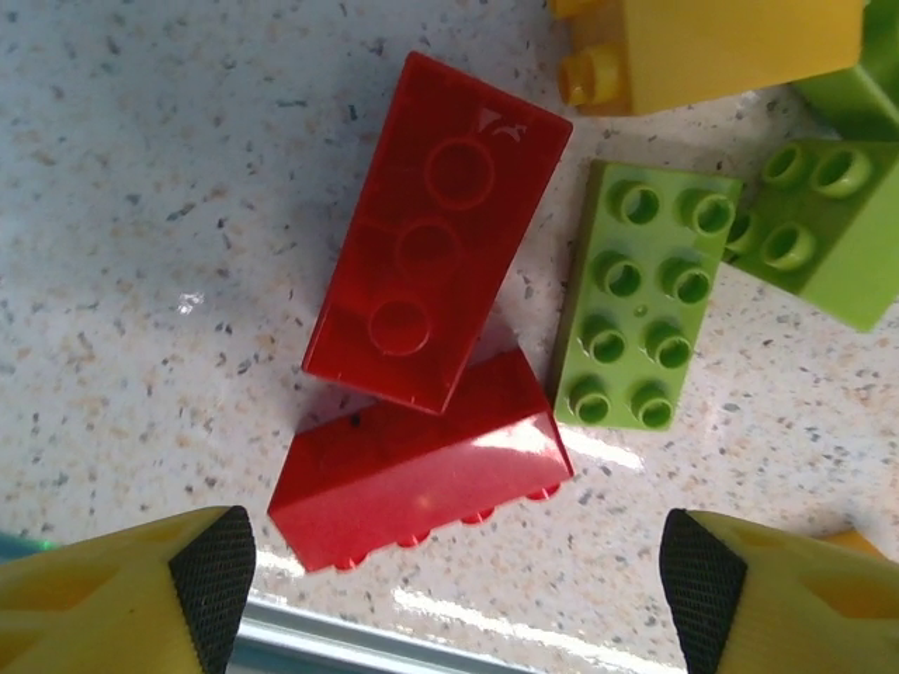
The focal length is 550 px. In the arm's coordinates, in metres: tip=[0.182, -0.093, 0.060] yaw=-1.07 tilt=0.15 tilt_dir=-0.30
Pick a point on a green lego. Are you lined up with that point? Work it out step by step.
Green lego: pixel (653, 223)
Going straight down, the gripper lands at: (444, 450)
Error right in the picture ≈ 0.047 m
Error up in the picture ≈ 0.046 m
Picture right, in the arm's axes = (cos(yaw), sin(yaw)) = (cos(-1.07), sin(-1.07)) = (0.480, -0.877)
Picture up, in the arm's axes = (-sin(yaw), cos(yaw)) = (0.877, 0.480)
Move = error right * picture right + error up * picture up = 0.047 * (0.480, -0.877) + 0.046 * (0.877, 0.480) = (0.063, -0.019) m
Target = tip + move = (0.182, -0.093) + (0.063, -0.019) = (0.245, -0.112) m
Distance to move = sqrt(0.063^2 + (-0.019)^2) = 0.066 m
Lined up (within 0.02 m)? 0.066 >= 0.02, so no
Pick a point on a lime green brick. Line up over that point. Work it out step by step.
Lime green brick: pixel (857, 98)
Going straight down, the gripper lands at: (444, 450)
Error right in the picture ≈ 0.080 m
Error up in the picture ≈ 0.070 m
Picture right, in the arm's axes = (cos(yaw), sin(yaw)) = (cos(-1.07), sin(-1.07)) = (0.480, -0.877)
Picture up, in the arm's axes = (-sin(yaw), cos(yaw)) = (0.877, 0.480)
Move = error right * picture right + error up * picture up = 0.080 * (0.480, -0.877) + 0.070 * (0.877, 0.480) = (0.100, -0.037) m
Target = tip + move = (0.182, -0.093) + (0.100, -0.037) = (0.282, -0.130) m
Distance to move = sqrt(0.100^2 + (-0.037)^2) = 0.107 m
Lined up already (within 0.02 m)? 0.107 >= 0.02, so no
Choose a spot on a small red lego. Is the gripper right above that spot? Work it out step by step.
Small red lego: pixel (467, 155)
Going straight down, the gripper lands at: (444, 450)
Error right in the picture ≈ 0.005 m
Error up in the picture ≈ 0.061 m
Picture right, in the arm's axes = (cos(yaw), sin(yaw)) = (cos(-1.07), sin(-1.07)) = (0.480, -0.877)
Picture up, in the arm's axes = (-sin(yaw), cos(yaw)) = (0.877, 0.480)
Move = error right * picture right + error up * picture up = 0.005 * (0.480, -0.877) + 0.061 * (0.877, 0.480) = (0.056, 0.025) m
Target = tip + move = (0.182, -0.093) + (0.056, 0.025) = (0.238, -0.068) m
Distance to move = sqrt(0.056^2 + 0.025^2) = 0.061 m
Lined up (within 0.02 m)? 0.061 >= 0.02, so no
